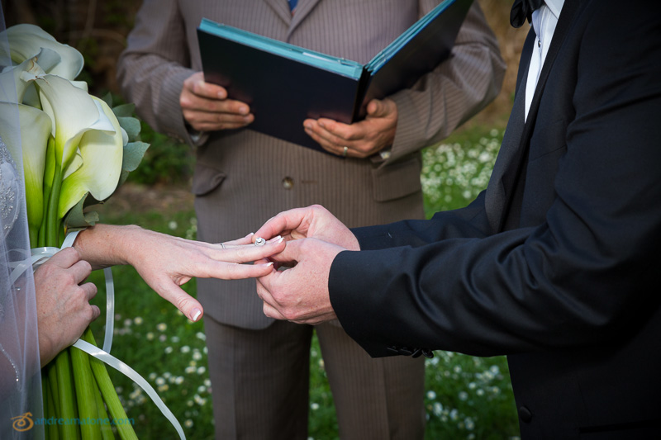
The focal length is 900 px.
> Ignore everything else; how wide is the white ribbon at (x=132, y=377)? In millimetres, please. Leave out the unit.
9
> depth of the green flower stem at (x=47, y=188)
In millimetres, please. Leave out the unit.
903
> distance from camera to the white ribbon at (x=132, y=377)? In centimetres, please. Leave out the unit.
90.1
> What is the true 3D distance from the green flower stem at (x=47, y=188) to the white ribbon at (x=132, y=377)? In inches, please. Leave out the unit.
8.2
